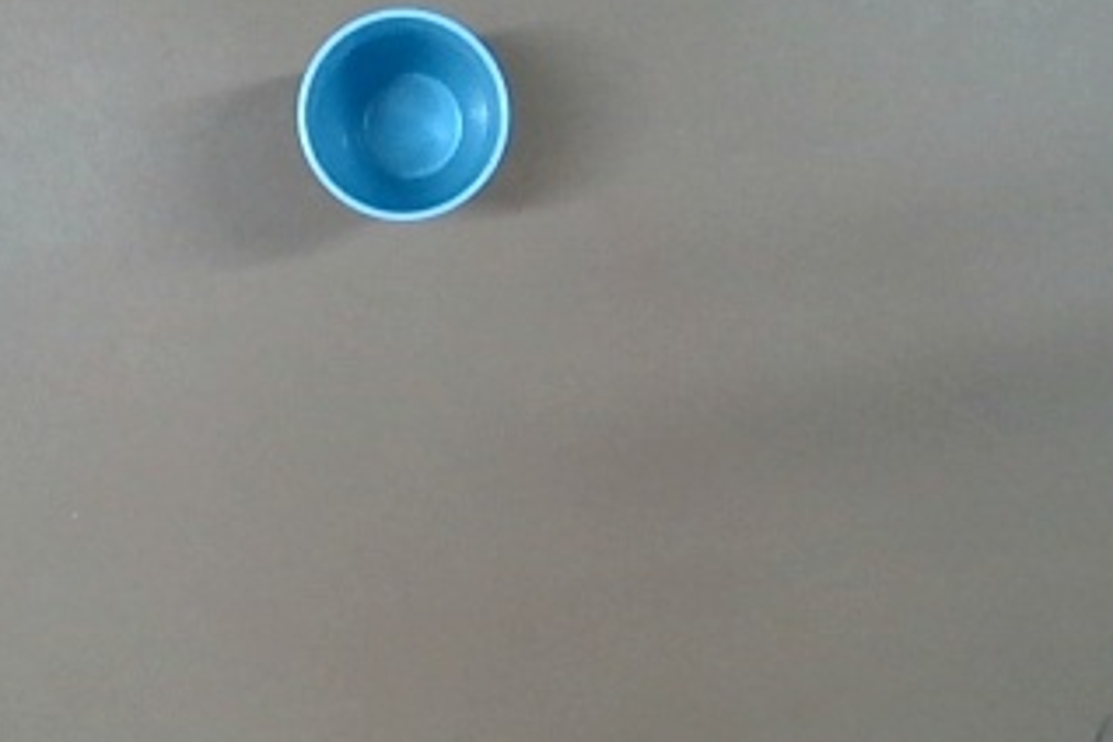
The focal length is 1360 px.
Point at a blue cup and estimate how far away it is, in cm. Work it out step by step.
Pixel: (404, 99)
Edges: (299, 113), (509, 113)
Apparent size = 509 − 299 = 210 px
Physical size ≈ 8.7 cm
Distance = focal length × physical size ÷ apparent size = 1360 × 8.7 ÷ 210 = 56.3 cm
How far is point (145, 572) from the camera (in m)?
0.638
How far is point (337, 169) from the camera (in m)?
0.568
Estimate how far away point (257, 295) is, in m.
0.621
